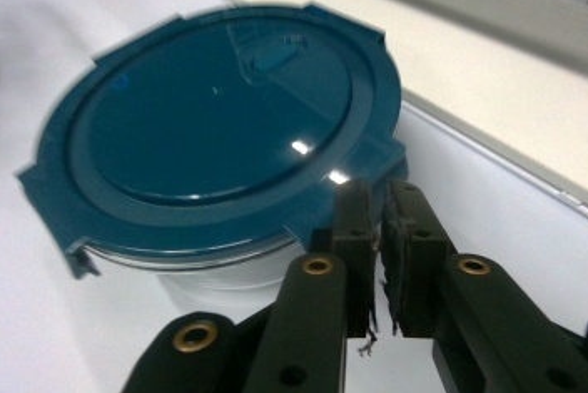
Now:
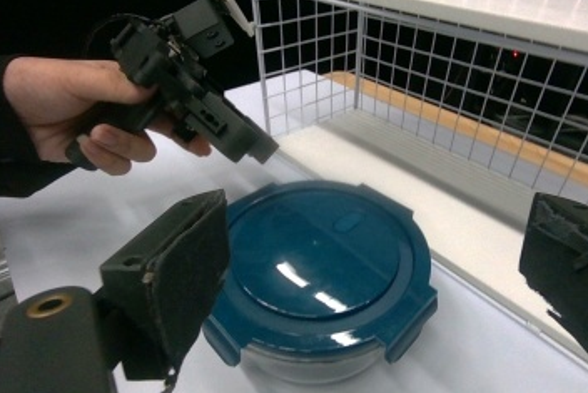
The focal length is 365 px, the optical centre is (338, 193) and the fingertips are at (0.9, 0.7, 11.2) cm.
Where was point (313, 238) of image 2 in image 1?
[214, 85]
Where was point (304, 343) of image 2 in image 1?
[172, 241]
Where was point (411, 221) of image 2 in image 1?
[378, 45]
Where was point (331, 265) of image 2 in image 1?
[236, 118]
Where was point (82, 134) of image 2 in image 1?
out of view
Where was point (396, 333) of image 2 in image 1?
[322, 214]
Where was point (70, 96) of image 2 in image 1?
out of view
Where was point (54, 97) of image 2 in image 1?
out of view
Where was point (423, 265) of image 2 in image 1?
[387, 105]
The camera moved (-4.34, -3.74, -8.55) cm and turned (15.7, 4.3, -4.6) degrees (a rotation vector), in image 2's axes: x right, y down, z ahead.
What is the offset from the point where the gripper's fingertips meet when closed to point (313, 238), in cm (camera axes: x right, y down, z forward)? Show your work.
Match in image 1: (214, 85)
Lens distortion: small
With the camera's turn undone = (214, 85) rotated by (-15.7, -4.3, 4.6) degrees = (194, 176)
Disparity in x = 194 - 313 = -119 px
Pixels from centre = 194 - 338 = -144 px
Depth = (focal length × move right - pixels from centre × move ahead) / disparity = (365 × (-4.34) - (-144) × (-8.55)) / (-119) = (-1584.1 - 1231.2) / (-119) = -2815.3 / (-119) = 23.7 cm
Right of the camera = (x - centre x) × depth / focal length = (313 - 338) × 23.7 / 365 = -1.6 cm
Down from the camera = (y - centre y) × depth / focal length = (238 - 193) × 23.7 / 365 = 2.9 cm
Offset = (right, down, depth) - fingertips = (-1.6, 2.9, 23.7) - (0.9, 0.7, 11.2) = (-2.5, 2.2, 12.5) cm
If I closed now, would that point be between the fingertips? no
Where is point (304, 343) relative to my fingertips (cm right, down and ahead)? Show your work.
Match in image 1: (172, 241)
Lens distortion: small
With the camera's turn undone = (172, 241) rotated by (-15.7, -4.3, 4.6) degrees = (115, 337)
Disparity in x = 115 - 304 = -189 px
Pixels from centre = 115 - 338 = -223 px
Depth = (focal length × move right - pixels from centre × move ahead) / disparity = (365 × (-4.34) - (-223) × (-8.55)) / (-189) = (-1584.1 - 1906.65) / (-189) = -3490.75 / (-189) = 18.5 cm
Right of the camera = (x - centre x) × depth / focal length = (304 - 338) × 18.5 / 365 = -1.7 cm
Down from the camera = (y - centre y) × depth / focal length = (343 - 193) × 18.5 / 365 = 7.6 cm
Offset = (right, down, depth) - fingertips = (-1.7, 7.6, 18.5) - (0.9, 0.7, 11.2) = (-2.6, 6.9, 7.3) cm
If I closed now, would that point be between the fingertips? no
